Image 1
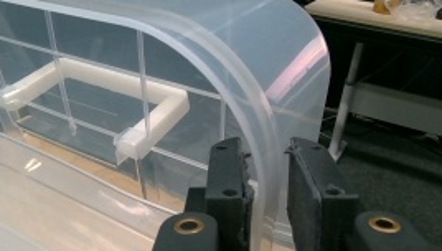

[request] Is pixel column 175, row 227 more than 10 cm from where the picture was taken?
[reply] no
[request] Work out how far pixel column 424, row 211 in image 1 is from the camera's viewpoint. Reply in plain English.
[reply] The camera is separated from pixel column 424, row 211 in image 1 by 134.6 cm.
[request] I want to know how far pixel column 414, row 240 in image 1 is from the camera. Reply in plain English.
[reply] The depth of pixel column 414, row 240 in image 1 is 6.4 cm.
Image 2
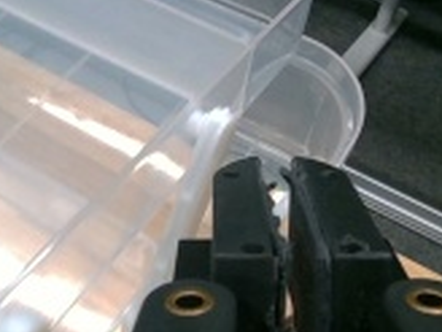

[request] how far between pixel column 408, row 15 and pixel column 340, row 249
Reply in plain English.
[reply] The distance from pixel column 408, row 15 to pixel column 340, row 249 is 172.2 cm.
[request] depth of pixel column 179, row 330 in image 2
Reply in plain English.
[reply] The depth at pixel column 179, row 330 in image 2 is 6.6 cm.
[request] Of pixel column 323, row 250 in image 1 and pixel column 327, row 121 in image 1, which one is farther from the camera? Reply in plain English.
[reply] Of pixel column 327, row 121 in image 1 and pixel column 323, row 250 in image 1, the one with the larger depth is pixel column 327, row 121 in image 1.
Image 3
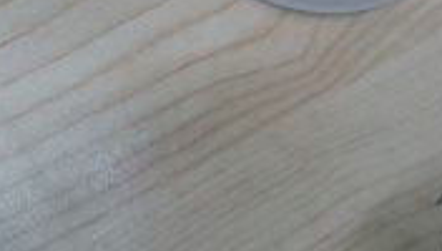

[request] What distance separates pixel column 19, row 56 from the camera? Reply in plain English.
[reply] The range from the camera to pixel column 19, row 56 is 11.2 cm.
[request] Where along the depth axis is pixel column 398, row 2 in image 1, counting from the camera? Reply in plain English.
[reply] The z-distance from the camera to pixel column 398, row 2 in image 1 is 97.3 cm.
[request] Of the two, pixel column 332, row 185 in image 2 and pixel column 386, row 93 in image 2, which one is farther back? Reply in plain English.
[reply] Comparing pixel column 386, row 93 in image 2 and pixel column 332, row 185 in image 2, the more distant object is pixel column 386, row 93 in image 2.
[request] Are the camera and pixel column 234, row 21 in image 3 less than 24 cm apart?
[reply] yes
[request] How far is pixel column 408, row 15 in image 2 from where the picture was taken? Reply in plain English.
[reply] Along the camera's viewing axis, pixel column 408, row 15 in image 2 is 166.0 cm out.
